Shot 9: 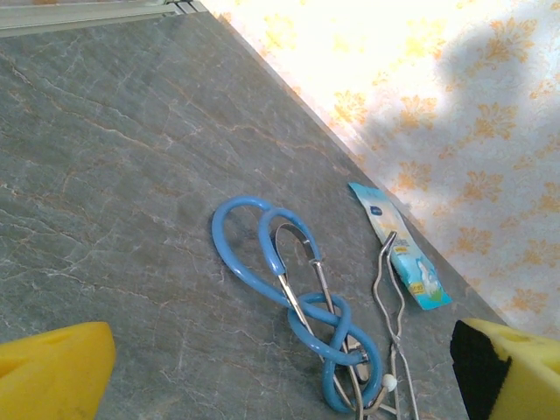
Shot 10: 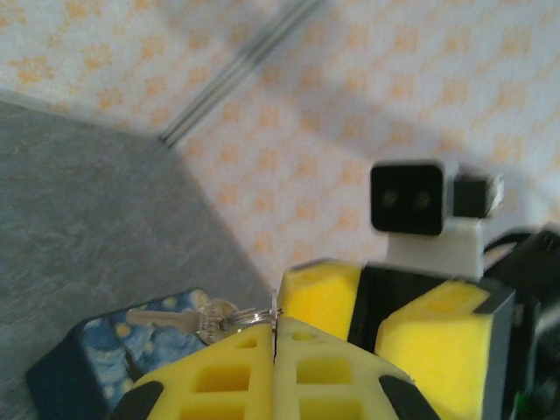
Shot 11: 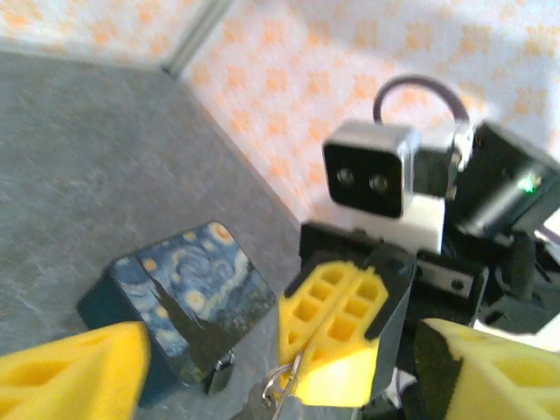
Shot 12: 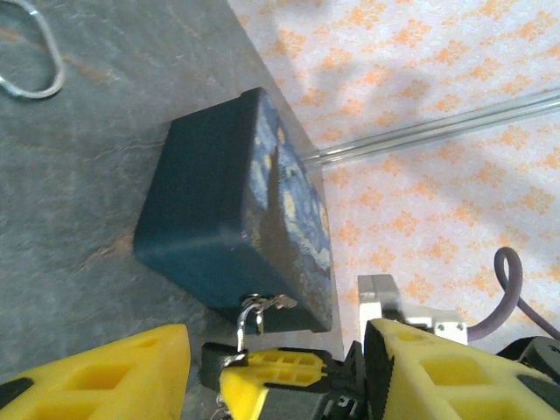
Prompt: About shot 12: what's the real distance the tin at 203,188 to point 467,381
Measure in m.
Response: ~0.159 meters

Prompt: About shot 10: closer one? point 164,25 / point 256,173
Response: Point 164,25

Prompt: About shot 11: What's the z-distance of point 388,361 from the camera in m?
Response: ~0.155 meters

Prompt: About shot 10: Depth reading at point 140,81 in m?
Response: ~0.646 meters

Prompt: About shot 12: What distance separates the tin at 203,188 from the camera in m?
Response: ~0.198 meters

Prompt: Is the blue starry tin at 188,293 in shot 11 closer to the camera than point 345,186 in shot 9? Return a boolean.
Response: True

